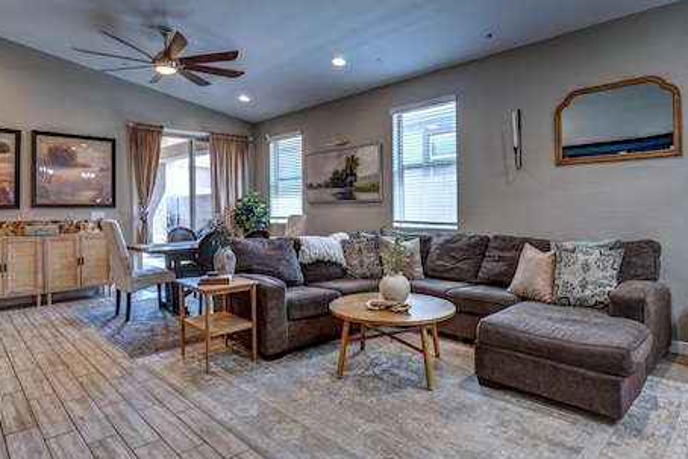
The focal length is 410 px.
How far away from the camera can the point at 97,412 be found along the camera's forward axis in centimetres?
251

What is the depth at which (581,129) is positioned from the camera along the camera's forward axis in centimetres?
380

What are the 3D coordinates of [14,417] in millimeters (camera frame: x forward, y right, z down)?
(2456, -2001, 1134)

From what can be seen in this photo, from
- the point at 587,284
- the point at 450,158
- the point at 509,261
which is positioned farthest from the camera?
the point at 450,158

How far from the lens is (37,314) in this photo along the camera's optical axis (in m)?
4.82

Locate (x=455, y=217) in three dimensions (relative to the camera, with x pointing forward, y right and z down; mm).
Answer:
(4770, 1286, -152)

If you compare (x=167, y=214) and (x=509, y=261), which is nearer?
(x=509, y=261)

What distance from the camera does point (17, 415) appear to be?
8.12 feet

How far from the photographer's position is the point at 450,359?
337cm

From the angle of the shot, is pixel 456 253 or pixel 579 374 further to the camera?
pixel 456 253

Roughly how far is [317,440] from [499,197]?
316 cm

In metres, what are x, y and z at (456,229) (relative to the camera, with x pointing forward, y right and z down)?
(4.74, 1.29, -0.01)

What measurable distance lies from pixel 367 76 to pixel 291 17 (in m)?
1.48

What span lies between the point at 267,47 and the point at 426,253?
296cm

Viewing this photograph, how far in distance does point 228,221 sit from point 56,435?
5.10m

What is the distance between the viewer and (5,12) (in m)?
4.32

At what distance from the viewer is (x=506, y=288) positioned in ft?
12.4

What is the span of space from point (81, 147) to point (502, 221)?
5.67m

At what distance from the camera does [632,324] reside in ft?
8.89

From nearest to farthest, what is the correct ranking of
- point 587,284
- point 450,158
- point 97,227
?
point 587,284 < point 450,158 < point 97,227

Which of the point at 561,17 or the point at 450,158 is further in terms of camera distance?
the point at 450,158

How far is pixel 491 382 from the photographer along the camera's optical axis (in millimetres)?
2849

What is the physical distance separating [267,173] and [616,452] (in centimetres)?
623
